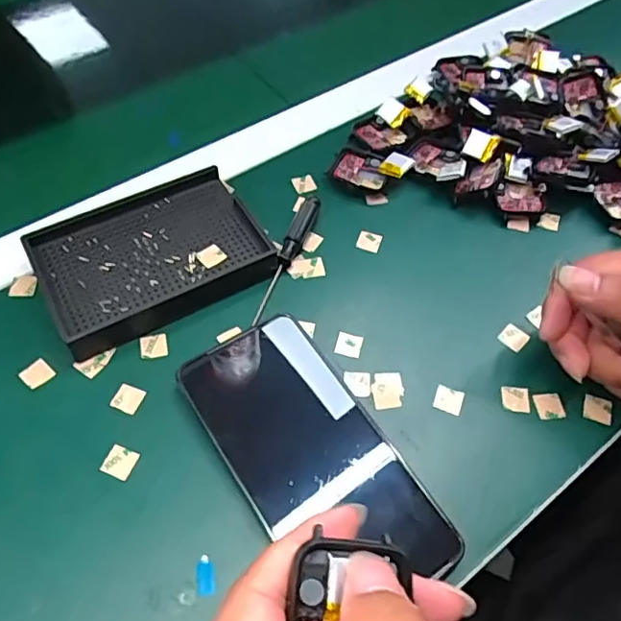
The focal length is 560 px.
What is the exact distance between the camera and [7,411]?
0.307 meters

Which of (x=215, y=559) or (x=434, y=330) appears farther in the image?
(x=434, y=330)

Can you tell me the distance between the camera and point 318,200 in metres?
0.397

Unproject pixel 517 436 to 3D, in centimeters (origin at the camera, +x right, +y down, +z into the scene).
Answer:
(11.6, 7.1, 31.3)

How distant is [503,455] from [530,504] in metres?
0.028

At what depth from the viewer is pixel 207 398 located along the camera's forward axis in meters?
0.302

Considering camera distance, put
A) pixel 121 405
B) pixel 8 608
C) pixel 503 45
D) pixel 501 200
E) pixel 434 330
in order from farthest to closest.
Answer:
pixel 503 45 > pixel 501 200 > pixel 434 330 > pixel 121 405 > pixel 8 608

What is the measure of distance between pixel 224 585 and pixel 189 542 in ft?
0.087

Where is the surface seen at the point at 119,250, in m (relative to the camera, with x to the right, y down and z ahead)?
(-0.122, -0.038, 0.356)

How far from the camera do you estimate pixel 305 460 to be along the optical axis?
11.38 inches

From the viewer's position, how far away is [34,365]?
1.062 ft

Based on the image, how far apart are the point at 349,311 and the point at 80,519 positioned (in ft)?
0.627

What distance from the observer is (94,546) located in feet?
0.887

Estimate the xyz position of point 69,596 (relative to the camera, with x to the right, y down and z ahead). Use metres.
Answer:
(-0.112, 0.133, 0.257)

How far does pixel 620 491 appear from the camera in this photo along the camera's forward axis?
417mm

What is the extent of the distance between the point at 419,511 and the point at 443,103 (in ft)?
1.062

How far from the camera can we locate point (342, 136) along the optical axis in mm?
436

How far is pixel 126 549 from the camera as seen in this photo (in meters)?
0.271

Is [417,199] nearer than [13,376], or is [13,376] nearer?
[13,376]

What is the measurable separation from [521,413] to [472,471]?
0.157ft

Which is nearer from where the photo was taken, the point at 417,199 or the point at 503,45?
the point at 417,199

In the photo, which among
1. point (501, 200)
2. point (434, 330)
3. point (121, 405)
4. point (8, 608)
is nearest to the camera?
point (8, 608)

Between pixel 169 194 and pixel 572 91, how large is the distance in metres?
0.325
